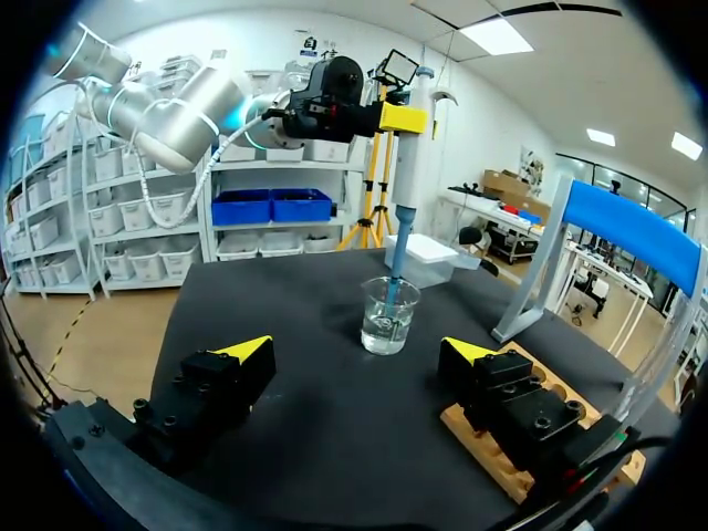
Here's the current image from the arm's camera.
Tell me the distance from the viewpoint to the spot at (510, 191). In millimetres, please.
roughly 2749 millimetres

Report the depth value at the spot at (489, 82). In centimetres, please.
roughly 229.7 centimetres

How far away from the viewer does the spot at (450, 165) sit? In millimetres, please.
roughly 2612 millimetres

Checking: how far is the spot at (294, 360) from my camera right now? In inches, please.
roughly 10.0 inches

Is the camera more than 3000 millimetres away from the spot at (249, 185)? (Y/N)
N

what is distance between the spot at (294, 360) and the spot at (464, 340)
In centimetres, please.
roughly 23.8 centimetres

